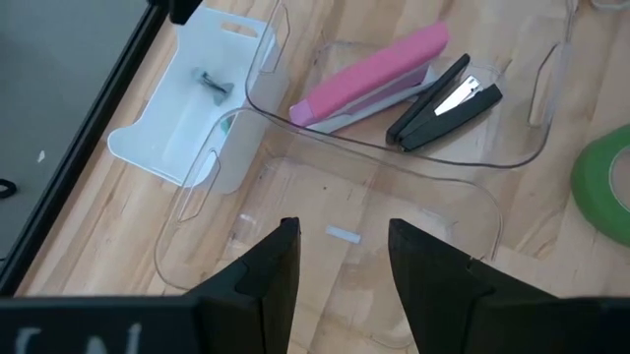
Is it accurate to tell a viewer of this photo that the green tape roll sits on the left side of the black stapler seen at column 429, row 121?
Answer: no
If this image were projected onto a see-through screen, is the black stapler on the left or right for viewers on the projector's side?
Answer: right
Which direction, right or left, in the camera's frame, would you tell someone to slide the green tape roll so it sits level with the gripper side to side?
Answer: left
